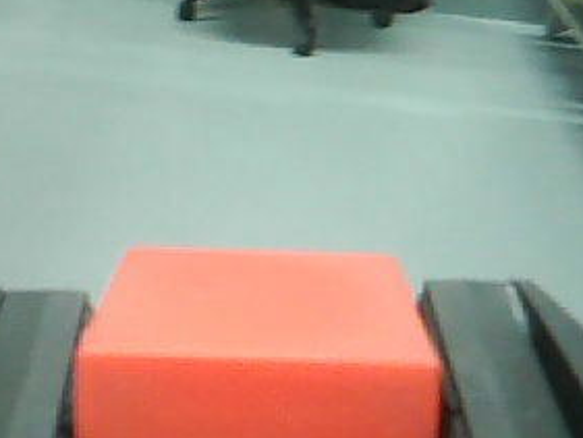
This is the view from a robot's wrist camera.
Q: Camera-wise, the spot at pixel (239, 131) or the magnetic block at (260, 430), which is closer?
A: the magnetic block at (260, 430)
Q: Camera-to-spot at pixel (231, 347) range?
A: about 9.5 centimetres
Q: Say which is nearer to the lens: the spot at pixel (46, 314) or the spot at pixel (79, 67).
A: the spot at pixel (46, 314)
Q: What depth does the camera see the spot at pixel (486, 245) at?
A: about 203.2 centimetres
